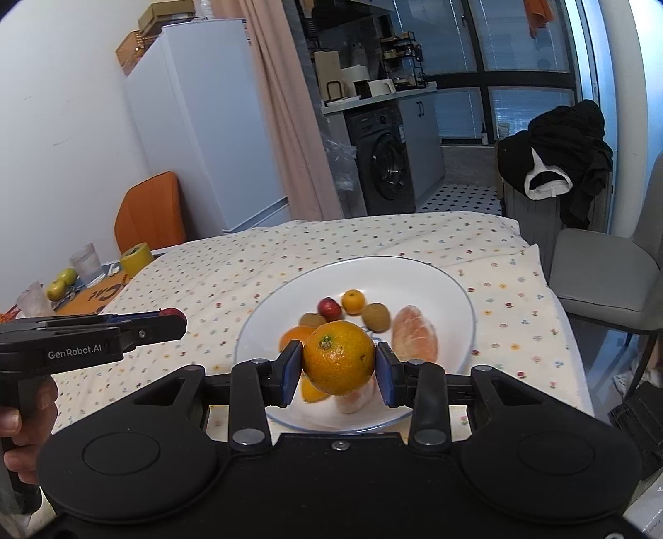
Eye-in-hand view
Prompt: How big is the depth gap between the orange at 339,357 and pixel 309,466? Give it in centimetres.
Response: by 7.8 cm

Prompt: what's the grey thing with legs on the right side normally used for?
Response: sitting on

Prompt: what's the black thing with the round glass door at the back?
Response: a front-loading washing machine

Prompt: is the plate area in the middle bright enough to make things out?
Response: yes, well lit

